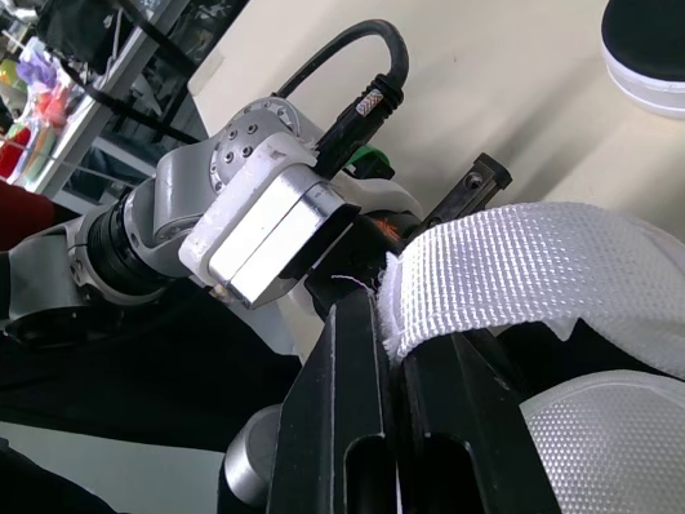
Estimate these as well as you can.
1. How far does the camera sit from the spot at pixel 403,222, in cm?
About 18.7 centimetres
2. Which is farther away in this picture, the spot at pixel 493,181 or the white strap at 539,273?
The spot at pixel 493,181
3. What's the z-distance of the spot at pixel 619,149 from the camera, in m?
About 0.209 metres
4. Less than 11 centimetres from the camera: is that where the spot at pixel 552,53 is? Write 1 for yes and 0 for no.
0
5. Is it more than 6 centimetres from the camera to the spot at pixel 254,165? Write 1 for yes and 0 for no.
1
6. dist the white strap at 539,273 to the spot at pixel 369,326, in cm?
About 2.6 centimetres
